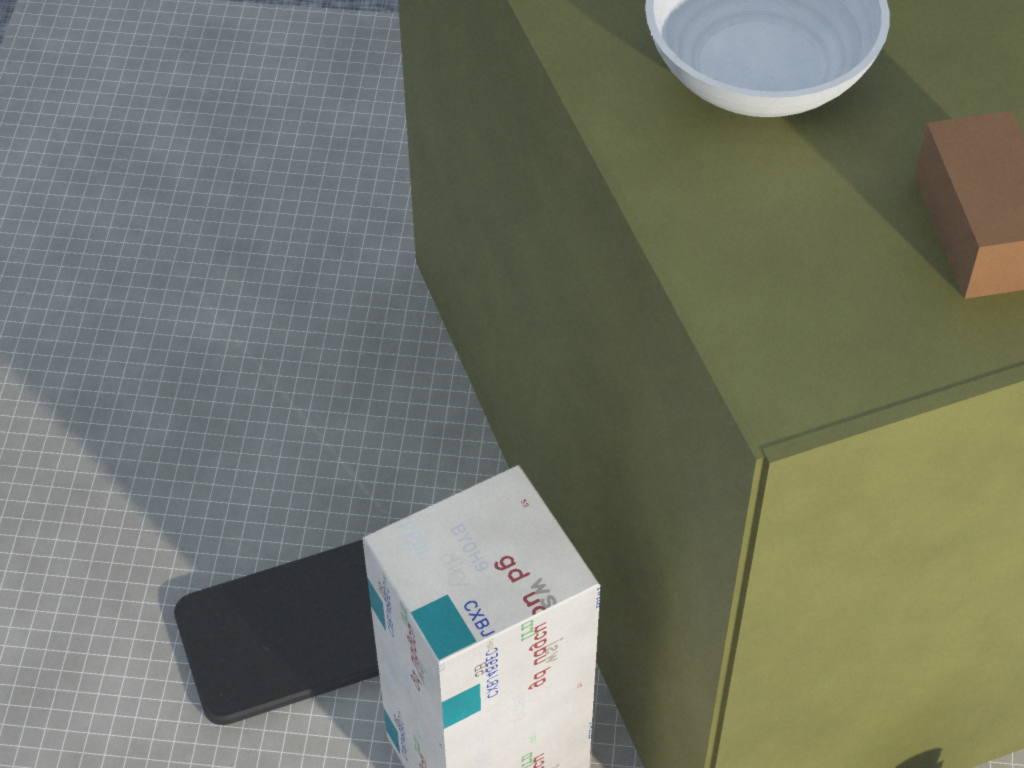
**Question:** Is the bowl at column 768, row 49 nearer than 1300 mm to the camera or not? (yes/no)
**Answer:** Yes

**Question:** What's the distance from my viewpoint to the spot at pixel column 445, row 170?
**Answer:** Roughly 1011 mm

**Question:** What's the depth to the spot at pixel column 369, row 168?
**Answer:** Roughly 1210 mm

